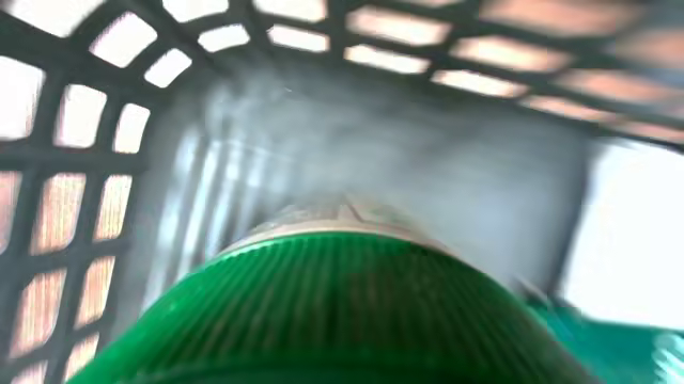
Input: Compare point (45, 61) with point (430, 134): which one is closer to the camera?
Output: point (45, 61)
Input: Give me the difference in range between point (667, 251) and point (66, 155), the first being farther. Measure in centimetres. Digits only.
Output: 3.8
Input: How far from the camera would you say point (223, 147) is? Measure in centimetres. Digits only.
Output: 15.1
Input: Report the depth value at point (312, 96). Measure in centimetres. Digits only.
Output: 14.8
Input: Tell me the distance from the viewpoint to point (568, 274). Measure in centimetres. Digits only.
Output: 14.9
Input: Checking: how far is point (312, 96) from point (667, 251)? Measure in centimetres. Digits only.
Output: 16.5
